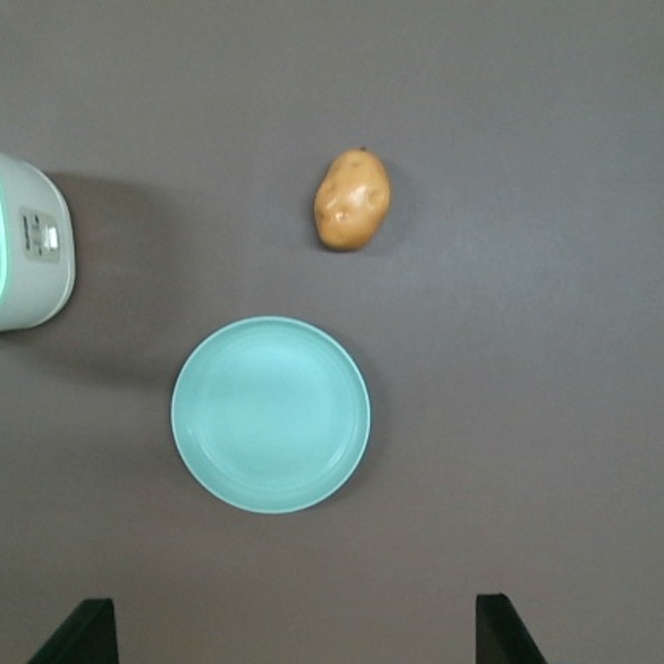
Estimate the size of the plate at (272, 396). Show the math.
Actual size: about 19.8 cm
Edges: (171, 415), (369, 415)
Apparent size = 369 - 171 = 198 px
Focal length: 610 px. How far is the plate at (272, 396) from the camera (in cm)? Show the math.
Depth = focal length * actual size / apparent size = 610 * 19.8 / 198 = 61.0 cm
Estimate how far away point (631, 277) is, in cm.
60.7
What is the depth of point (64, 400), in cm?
63.1
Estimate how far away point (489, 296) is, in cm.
61.2
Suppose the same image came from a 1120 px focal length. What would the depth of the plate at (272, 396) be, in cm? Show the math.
Depth = focal length * actual size / apparent size = 1120 * 19.8 / 198 = 112.0 cm
